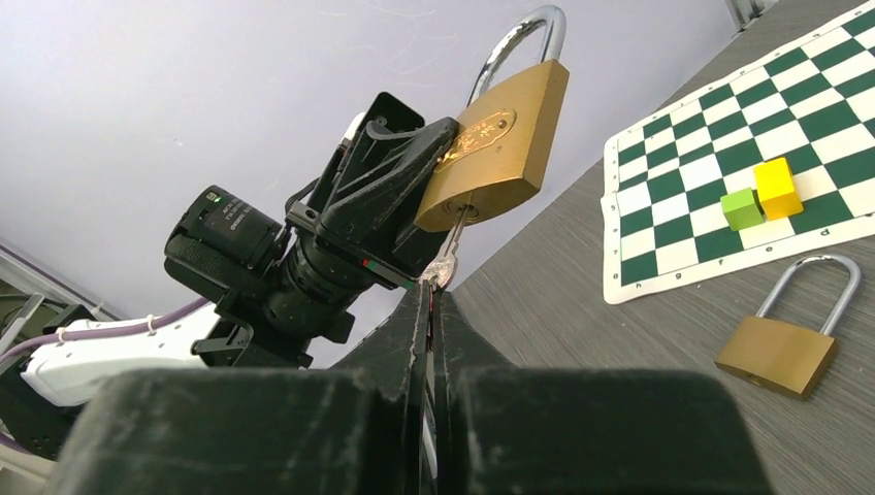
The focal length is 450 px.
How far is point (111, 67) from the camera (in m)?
0.549
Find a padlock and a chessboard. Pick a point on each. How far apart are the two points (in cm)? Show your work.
Padlock: pixel (776, 353), depth ≈ 29.7 cm
Chessboard: pixel (788, 108), depth ≈ 46.1 cm
Difference across the image ≈ 25.6 cm
Depth difference = 46.1 - 29.7 = 16.4 cm
Total distance = sqrt(difference across the image^2 + depth difference^2) = sqrt(25.6^2 + 16.4^2) = 30.4 cm
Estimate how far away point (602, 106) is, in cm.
69.8
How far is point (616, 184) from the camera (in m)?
0.576
